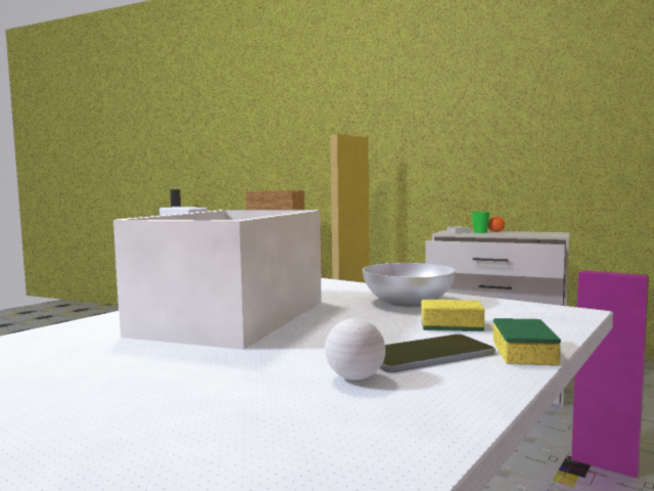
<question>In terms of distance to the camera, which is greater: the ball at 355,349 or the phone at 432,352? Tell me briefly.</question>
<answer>The phone, I'd say.</answer>
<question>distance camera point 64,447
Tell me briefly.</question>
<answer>Roughly 44.2 cm.</answer>
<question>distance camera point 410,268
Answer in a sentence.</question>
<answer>It's about 104.3 cm away.</answer>
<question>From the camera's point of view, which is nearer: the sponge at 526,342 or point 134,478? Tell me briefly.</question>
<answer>Point 134,478, by the look of it.</answer>
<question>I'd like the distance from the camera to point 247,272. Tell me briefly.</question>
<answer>Depth: 70.8 cm.</answer>
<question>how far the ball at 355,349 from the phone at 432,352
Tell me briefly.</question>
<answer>About 14.2 cm apart.</answer>
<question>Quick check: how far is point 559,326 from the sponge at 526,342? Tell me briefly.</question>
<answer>roughly 20.2 cm</answer>
